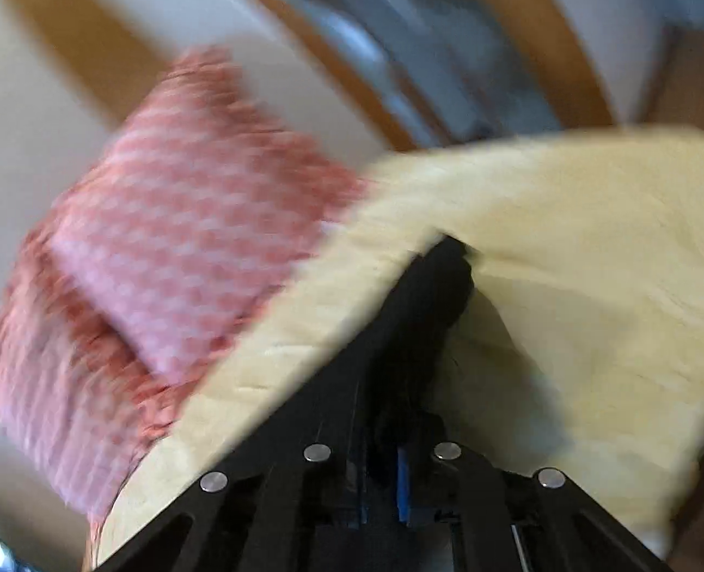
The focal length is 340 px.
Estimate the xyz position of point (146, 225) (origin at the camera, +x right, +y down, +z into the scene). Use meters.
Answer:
(-0.283, -0.085, 0.395)

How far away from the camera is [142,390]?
18.78 inches

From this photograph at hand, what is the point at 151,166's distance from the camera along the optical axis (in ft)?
1.273

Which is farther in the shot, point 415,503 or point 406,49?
point 406,49

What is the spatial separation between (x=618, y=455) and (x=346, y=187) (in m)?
0.466

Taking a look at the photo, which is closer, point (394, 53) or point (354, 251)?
point (354, 251)

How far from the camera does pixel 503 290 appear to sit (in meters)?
0.176

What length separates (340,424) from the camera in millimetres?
89

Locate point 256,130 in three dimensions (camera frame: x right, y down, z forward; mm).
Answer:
(-155, -247, 482)

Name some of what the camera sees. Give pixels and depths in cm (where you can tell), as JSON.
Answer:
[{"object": "bed", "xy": [599, 274], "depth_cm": 13.3}, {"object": "pants", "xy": [425, 308]}]

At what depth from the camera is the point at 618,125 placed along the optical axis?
102.5 centimetres

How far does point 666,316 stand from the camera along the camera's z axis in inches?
3.69

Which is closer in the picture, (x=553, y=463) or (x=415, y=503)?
(x=415, y=503)

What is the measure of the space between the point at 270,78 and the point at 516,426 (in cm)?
65.7

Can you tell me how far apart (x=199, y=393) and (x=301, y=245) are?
251 millimetres

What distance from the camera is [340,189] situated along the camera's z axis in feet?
1.601

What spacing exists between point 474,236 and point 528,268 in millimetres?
62

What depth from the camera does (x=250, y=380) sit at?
0.333m
